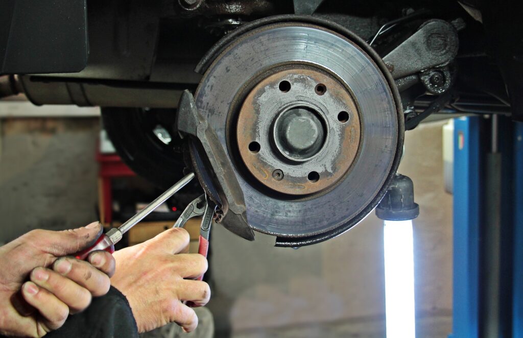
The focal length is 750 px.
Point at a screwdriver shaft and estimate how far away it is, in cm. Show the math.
Pixel: (155, 203)
Opposite edges: (120, 231), (193, 173)
Apparent span = sqrt((193 - 120)^2 + (231 - 173)^2) = 93 px
True span ≈ 10.5 cm
Depth = focal length * true span / apparent span = 750 * 10.5 / 93 = 84.7 cm
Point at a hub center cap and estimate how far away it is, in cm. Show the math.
Pixel: (299, 133)
Opposite edges: (292, 160), (306, 106)
Apparent span = sqrt((306 - 292)^2 + (160 - 106)^2) = 56 px
True span ≈ 6.4 cm
Depth = focal length * true span / apparent span = 750 * 6.4 / 56 = 85.7 cm
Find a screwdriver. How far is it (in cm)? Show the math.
Pixel: (125, 227)
Opposite edges: (77, 258), (194, 174)
Apparent span = sqrt((194 - 77)^2 + (258 - 174)^2) = 144 px
True span ≈ 16.0 cm
Depth = focal length * true span / apparent span = 750 * 16.0 / 144 = 83.3 cm
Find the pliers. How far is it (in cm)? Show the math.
Pixel: (206, 220)
Opposite edges: (198, 196), (203, 277)
Apparent span = sqrt((203 - 198)^2 + (277 - 196)^2) = 81 px
True span ≈ 9.5 cm
Depth = focal length * true span / apparent span = 750 * 9.5 / 81 = 88.0 cm
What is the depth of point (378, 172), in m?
0.914
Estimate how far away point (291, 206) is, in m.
0.899
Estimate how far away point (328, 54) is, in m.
0.899
